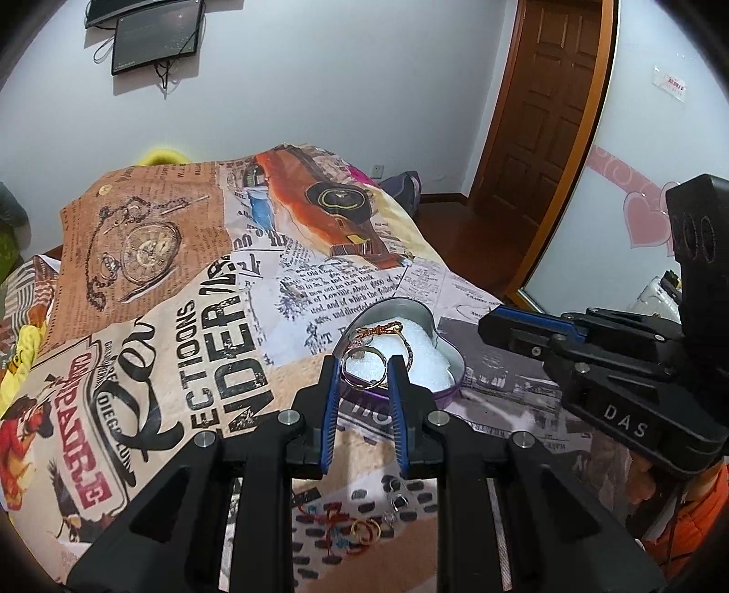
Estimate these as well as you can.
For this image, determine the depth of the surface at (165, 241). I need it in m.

That's 0.398 m.

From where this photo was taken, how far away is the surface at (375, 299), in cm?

The depth is 28.5 cm.

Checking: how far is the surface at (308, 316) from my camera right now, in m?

It's roughly 0.249 m from the lens.

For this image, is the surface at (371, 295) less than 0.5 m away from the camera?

Yep.

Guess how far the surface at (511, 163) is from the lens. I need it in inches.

63.3 in from the camera.

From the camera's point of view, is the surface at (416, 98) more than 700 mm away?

Yep.

